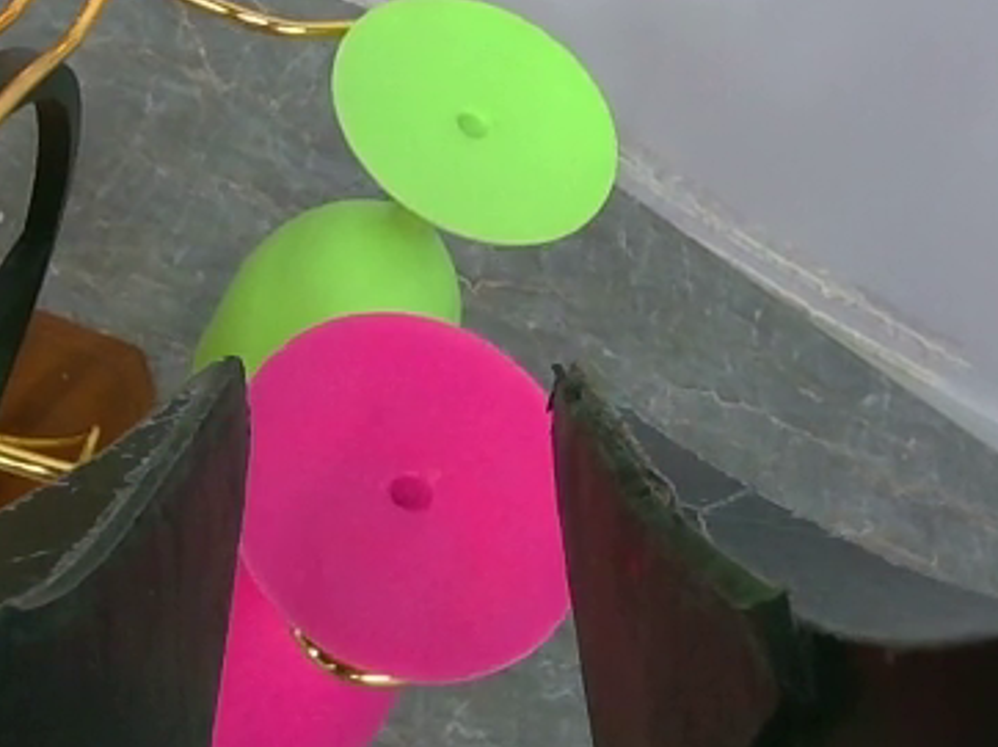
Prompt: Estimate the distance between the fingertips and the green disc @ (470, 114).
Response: around 0.134 m

